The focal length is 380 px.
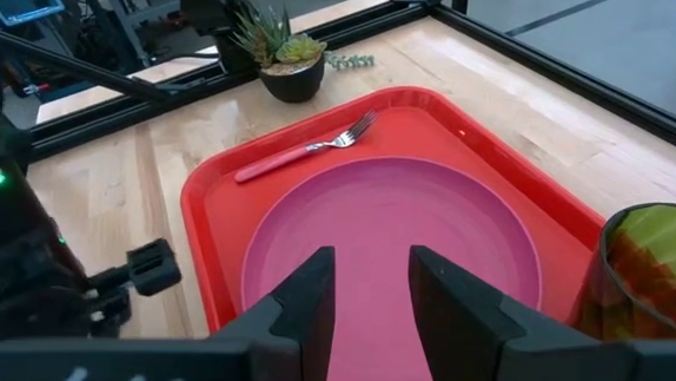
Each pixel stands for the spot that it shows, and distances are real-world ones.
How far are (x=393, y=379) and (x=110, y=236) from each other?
1.158 feet

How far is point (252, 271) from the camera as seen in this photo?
0.339 m

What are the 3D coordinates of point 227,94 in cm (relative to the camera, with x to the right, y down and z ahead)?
(-17.8, -15.4, 61.7)

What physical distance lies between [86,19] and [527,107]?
3127 mm

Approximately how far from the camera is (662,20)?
86.07 inches

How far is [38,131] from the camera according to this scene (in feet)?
1.914

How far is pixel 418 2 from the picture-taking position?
0.705 metres

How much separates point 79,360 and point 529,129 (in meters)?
0.504

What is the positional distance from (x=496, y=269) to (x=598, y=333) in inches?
3.77

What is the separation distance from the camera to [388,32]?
0.687 metres

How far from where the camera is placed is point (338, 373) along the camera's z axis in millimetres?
284

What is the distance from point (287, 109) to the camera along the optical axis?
0.562 metres

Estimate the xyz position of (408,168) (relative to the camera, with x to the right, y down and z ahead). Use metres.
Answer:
(0.073, -0.023, 0.398)

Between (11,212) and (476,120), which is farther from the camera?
(476,120)

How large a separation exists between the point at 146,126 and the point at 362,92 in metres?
0.336

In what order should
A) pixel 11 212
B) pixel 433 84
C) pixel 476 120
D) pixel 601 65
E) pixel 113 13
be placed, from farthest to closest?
pixel 113 13 > pixel 601 65 > pixel 433 84 > pixel 476 120 > pixel 11 212

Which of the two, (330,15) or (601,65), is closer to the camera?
(330,15)

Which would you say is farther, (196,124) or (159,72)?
(159,72)

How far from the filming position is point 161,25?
285.7 cm

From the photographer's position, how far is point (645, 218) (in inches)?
9.25

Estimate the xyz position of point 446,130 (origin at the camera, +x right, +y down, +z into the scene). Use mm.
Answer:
(136, -75, 477)

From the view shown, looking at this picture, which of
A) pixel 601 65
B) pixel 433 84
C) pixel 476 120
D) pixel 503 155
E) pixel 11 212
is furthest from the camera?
pixel 601 65

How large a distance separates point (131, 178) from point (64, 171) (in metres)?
0.122
